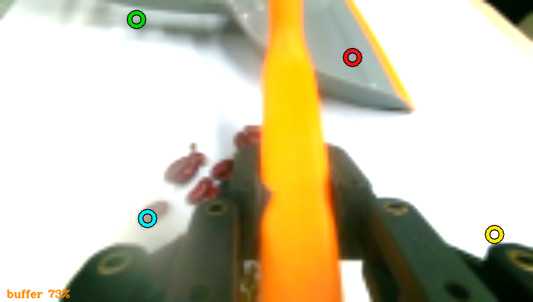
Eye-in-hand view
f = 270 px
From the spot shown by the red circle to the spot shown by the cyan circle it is 0.21 meters.
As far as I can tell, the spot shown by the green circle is 0.23 meters from the camera.
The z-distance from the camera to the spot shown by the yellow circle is 0.17 meters.
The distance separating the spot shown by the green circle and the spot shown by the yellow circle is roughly 0.30 meters.
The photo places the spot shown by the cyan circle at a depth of 0.14 meters.
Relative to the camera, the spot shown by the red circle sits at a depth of 0.24 meters.
